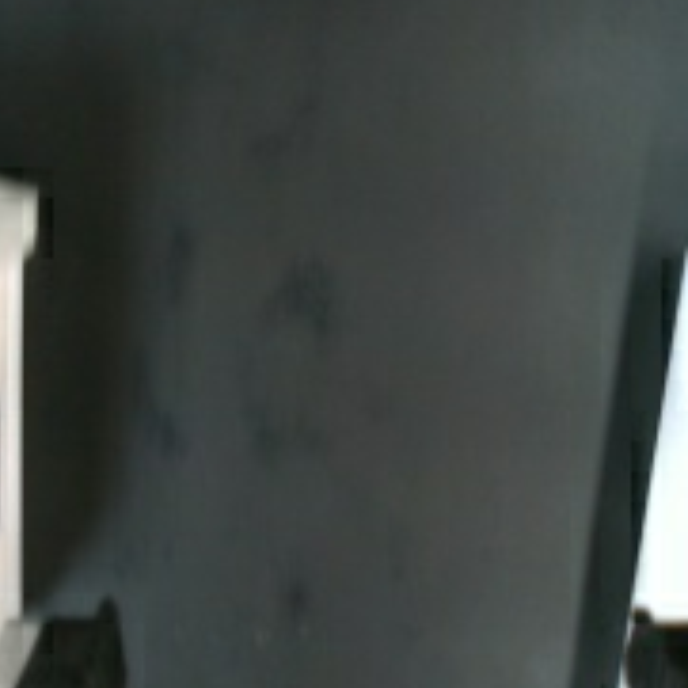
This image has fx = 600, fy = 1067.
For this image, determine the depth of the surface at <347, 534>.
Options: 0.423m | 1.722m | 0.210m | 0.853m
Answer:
0.210m
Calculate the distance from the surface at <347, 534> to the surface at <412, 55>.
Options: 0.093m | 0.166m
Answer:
0.093m
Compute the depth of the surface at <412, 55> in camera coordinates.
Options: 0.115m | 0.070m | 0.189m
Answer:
0.189m
